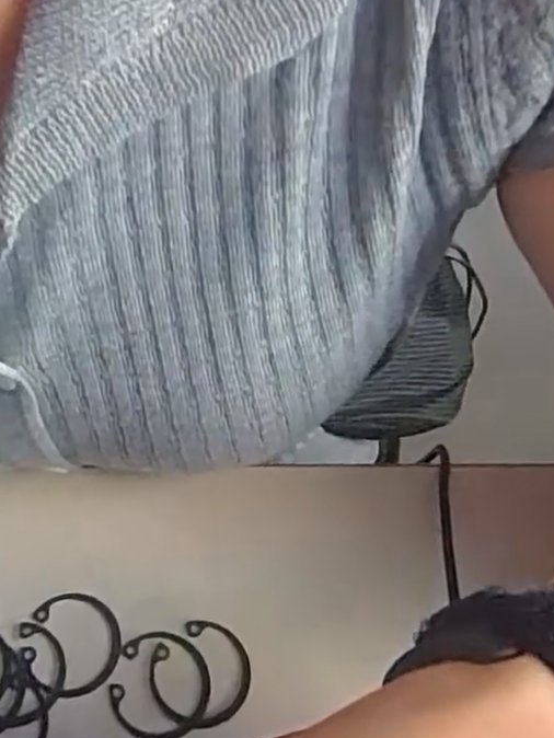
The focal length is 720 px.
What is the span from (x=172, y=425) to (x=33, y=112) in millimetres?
117

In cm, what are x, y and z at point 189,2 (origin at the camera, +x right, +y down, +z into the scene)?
(-1.8, -7.0, 14.2)

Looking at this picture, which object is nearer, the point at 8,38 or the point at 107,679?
the point at 8,38

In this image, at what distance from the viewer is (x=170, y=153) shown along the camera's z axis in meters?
0.17

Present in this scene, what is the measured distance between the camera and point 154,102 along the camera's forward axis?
15.0 centimetres

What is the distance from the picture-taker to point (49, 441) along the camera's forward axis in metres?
0.24

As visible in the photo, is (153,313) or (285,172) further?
(153,313)

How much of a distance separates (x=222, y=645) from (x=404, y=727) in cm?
15.9

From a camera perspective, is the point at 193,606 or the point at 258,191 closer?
the point at 258,191

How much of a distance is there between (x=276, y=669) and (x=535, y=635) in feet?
0.47

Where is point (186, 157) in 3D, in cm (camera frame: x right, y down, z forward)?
(-2.2, -4.9, 16.9)

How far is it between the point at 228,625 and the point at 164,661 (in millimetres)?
26

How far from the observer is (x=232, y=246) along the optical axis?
188mm

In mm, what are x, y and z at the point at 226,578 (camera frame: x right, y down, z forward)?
(-20, 80, 272)

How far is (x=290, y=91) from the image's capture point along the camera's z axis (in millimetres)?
161

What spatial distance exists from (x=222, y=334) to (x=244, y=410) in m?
0.03

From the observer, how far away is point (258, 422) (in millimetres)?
241

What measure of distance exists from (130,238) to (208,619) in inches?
5.89

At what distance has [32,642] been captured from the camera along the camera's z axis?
0.25 meters

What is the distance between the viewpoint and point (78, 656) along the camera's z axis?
250mm

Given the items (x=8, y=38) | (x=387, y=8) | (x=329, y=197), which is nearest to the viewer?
(x=8, y=38)

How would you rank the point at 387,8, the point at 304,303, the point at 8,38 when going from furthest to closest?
the point at 304,303 → the point at 387,8 → the point at 8,38

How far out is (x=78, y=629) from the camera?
0.835ft
